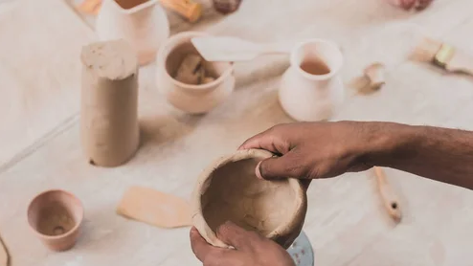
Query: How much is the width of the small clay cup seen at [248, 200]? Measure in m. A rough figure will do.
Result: 0.14 metres
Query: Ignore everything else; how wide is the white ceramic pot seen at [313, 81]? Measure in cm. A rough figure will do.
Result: 9 centimetres
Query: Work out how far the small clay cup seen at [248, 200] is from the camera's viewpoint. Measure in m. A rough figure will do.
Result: 1.19 metres
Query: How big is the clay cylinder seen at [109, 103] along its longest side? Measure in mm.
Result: 178 millimetres
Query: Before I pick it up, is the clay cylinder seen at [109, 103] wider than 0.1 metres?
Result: Nope
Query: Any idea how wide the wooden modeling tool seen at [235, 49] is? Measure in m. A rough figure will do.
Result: 0.04 metres
